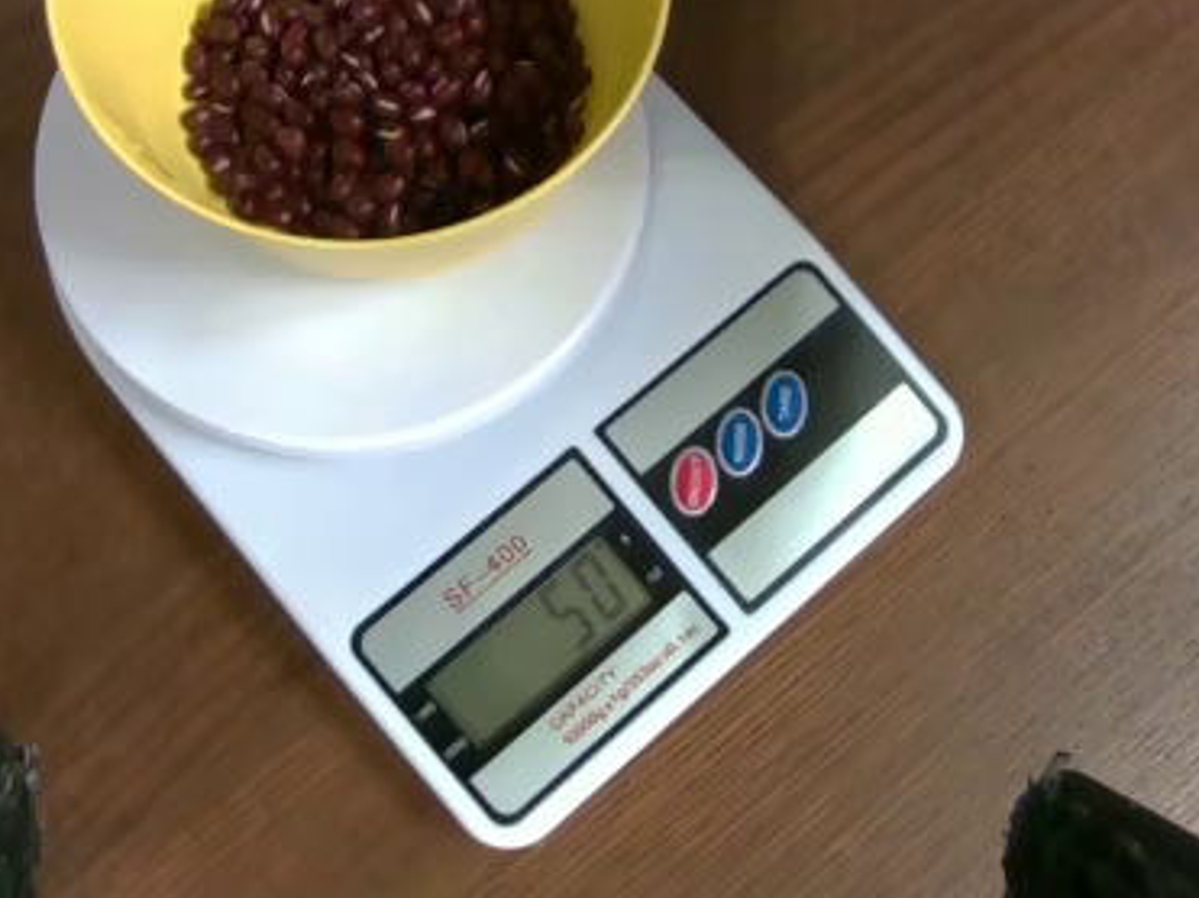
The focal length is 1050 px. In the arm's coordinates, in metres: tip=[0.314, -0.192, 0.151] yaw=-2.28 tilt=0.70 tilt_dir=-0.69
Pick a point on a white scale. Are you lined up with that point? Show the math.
White scale: pixel (551, 457)
Spot straight below the gripper: (547, 757)
Gap right in the image: about 0.001 m
Gap up in the image: about 0.067 m
Image right, in the arm's axes = (cos(yaw), sin(yaw)) = (cos(-2.28), sin(-2.28)) = (-0.651, -0.759)
Image up, in the arm's axes = (-sin(yaw), cos(yaw)) = (0.759, -0.651)
Move = gap right * image right + gap up * image up = 0.001 * (-0.651, -0.759) + 0.067 * (0.759, -0.651) = (0.050, -0.044) m
Goal = tip + move = (0.314, -0.192) + (0.050, -0.044) = (0.364, -0.236) m
Length of the move = sqrt(0.050^2 + (-0.044)^2) = 0.067 m
Lined up (within 0.02 m)? 0.067 >= 0.02, so no
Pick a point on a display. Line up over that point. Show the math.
Display: pixel (551, 637)
Spot straight below the gripper: (547, 757)
Gap right in the image: about 0.001 m
Gap up in the image: about 0.026 m
Image right, in the arm's axes = (cos(yaw), sin(yaw)) = (cos(-2.28), sin(-2.28)) = (-0.651, -0.759)
Image up, in the arm's axes = (-sin(yaw), cos(yaw)) = (0.759, -0.651)
Move = gap right * image right + gap up * image up = 0.001 * (-0.651, -0.759) + 0.026 * (0.759, -0.651) = (0.019, -0.018) m
Goal = tip + move = (0.314, -0.192) + (0.019, -0.018) = (0.333, -0.210) m
Length of the move = sqrt(0.019^2 + (-0.018)^2) = 0.026 m
Lined up to begin with (within 0.02 m)? 0.026 >= 0.02, so no
